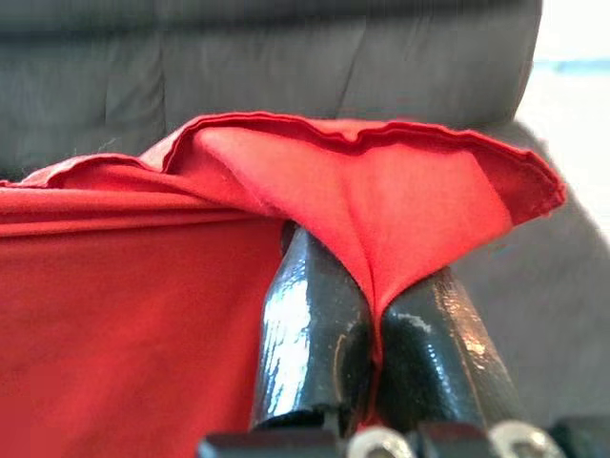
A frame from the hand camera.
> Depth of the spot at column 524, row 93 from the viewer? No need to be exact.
25 in.
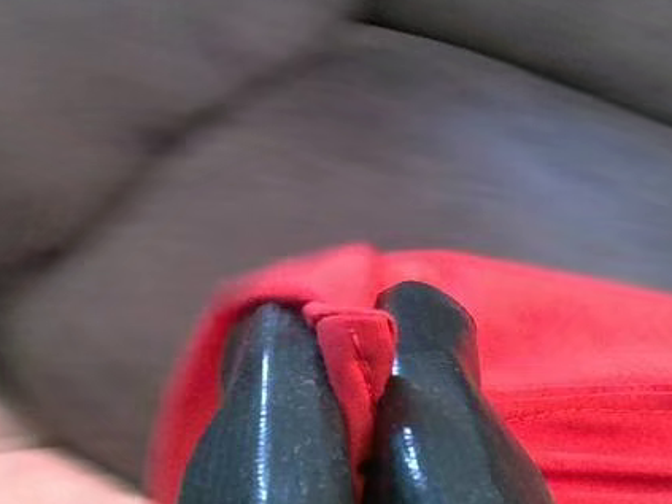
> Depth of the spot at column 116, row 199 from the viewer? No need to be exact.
16 in.
